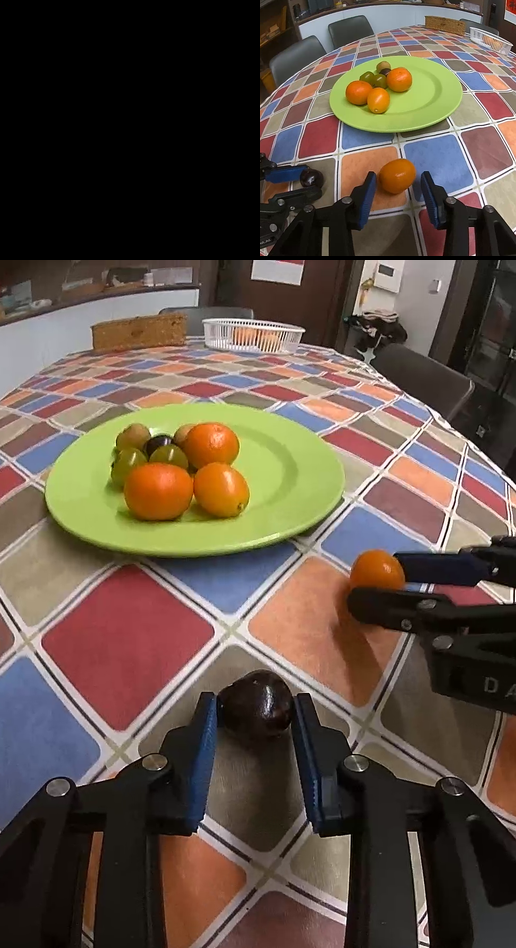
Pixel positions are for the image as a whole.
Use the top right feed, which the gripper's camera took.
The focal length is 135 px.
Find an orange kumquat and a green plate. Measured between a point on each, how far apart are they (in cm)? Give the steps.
Orange kumquat: at (397, 175), depth ≈ 10.9 cm
Green plate: at (436, 93), depth ≈ 20.1 cm
Offset in the image plane ≈ 12.0 cm
Depth offset = 20.1 - 10.9 = 9.2 cm
Total distance = sqrt(offset in the image plane^2 + depth offset^2) = sqrt(12.0^2 + 9.2^2) = 15.1 cm
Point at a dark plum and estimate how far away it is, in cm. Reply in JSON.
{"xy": [311, 178], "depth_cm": 11.6}
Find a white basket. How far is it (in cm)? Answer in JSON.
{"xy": [490, 39], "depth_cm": 40.7}
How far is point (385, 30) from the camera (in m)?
1.098
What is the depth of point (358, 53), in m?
0.364
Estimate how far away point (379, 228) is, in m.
0.106
